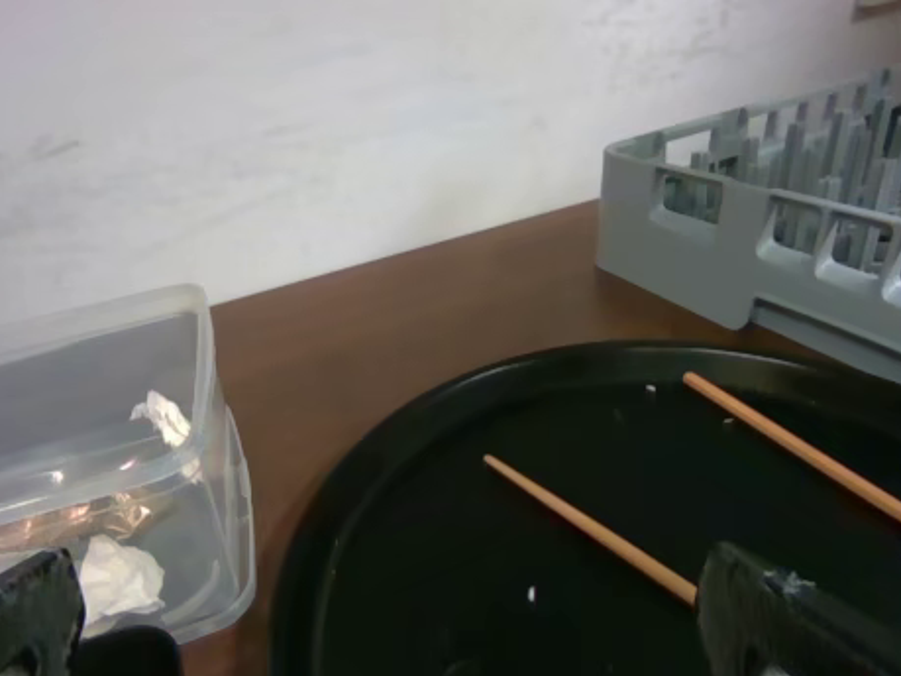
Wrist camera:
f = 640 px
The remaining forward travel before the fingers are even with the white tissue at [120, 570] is 14.5 cm.
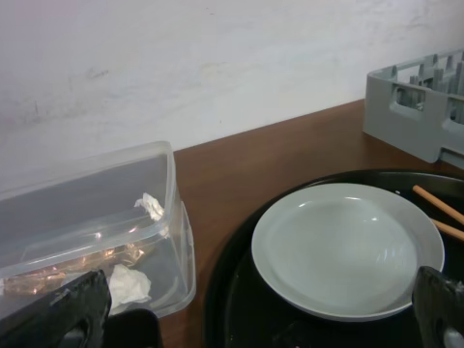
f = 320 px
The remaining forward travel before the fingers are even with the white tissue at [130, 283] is 14.4 cm.
